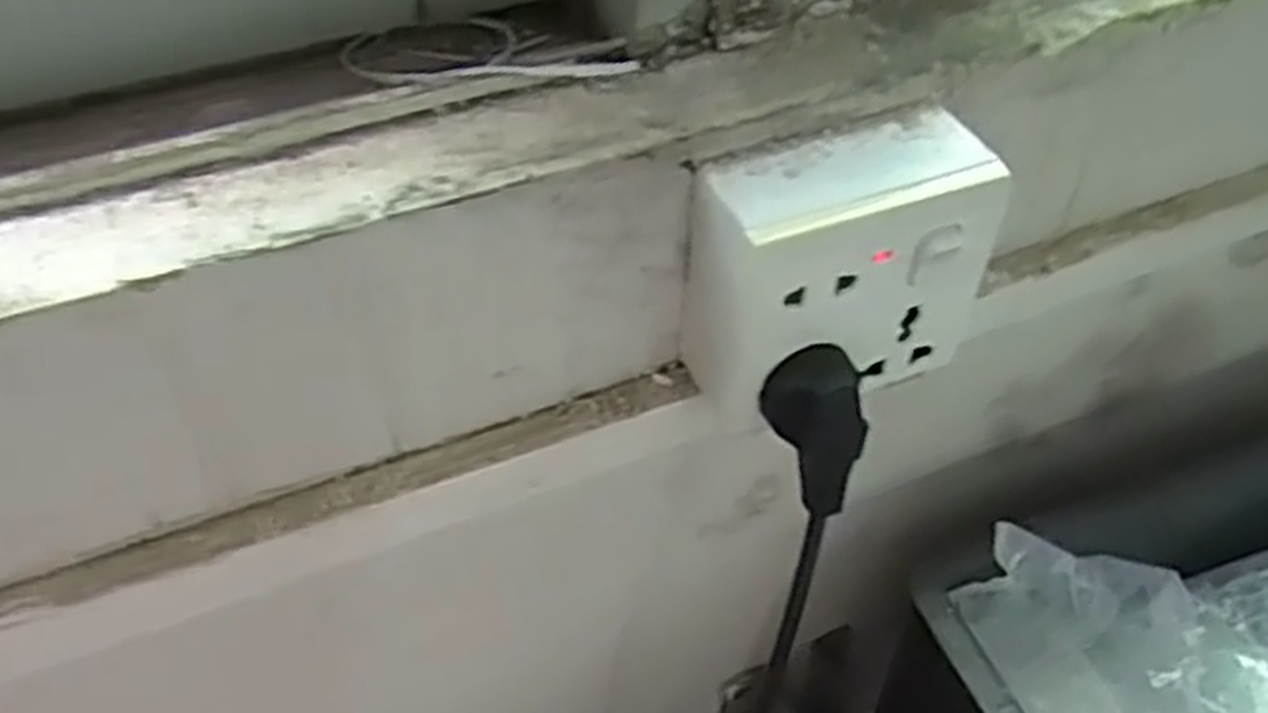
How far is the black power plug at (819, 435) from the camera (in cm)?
34.4
